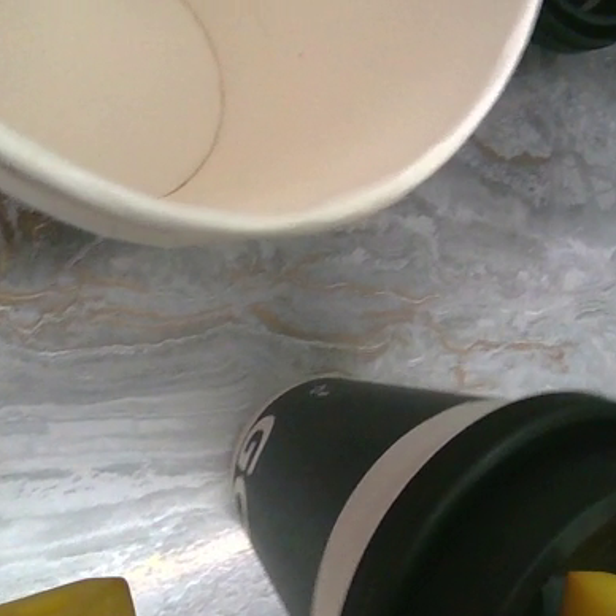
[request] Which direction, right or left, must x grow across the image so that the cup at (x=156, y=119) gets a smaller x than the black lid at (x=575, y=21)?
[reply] right
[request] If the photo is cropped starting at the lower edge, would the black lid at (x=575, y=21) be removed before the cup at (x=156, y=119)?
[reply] no
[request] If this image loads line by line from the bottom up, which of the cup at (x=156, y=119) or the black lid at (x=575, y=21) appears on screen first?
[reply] the cup
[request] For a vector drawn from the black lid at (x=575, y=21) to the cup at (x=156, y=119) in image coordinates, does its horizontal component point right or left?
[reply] left
